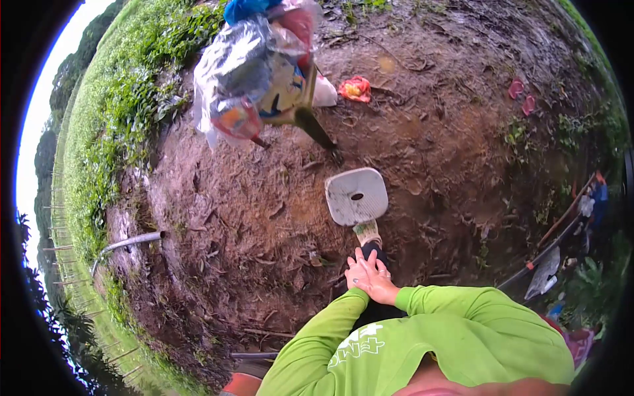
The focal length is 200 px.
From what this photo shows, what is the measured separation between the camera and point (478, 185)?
973 mm

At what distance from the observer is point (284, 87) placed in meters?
0.562

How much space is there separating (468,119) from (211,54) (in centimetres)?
127.7

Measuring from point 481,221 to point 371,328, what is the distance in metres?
1.178

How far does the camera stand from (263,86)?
49.8 cm

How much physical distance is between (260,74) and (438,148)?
3.074 ft

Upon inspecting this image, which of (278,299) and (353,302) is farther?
(278,299)

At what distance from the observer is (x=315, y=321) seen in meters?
0.368

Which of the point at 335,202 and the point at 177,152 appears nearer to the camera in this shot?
the point at 335,202

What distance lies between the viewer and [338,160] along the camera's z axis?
40.83 inches

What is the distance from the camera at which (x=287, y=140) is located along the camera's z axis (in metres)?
1.070

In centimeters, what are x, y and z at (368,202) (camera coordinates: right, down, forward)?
(17.7, 3.2, 87.9)

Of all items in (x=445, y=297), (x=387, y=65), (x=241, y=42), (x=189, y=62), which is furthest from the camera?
(x=189, y=62)

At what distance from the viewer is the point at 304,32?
0.507m

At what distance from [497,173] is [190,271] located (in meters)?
2.286

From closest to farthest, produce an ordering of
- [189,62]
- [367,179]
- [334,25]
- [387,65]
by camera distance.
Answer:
[367,179], [387,65], [334,25], [189,62]

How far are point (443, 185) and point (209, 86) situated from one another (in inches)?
45.34

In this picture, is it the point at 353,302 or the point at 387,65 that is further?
the point at 387,65

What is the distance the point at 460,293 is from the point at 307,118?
69.9 centimetres

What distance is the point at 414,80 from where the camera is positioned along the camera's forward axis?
37.81 inches

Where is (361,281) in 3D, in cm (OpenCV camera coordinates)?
(8.8, 22.8, 49.8)

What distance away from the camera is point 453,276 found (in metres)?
1.103

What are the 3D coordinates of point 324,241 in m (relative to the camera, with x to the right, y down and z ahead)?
(-0.021, 0.250, 1.086)
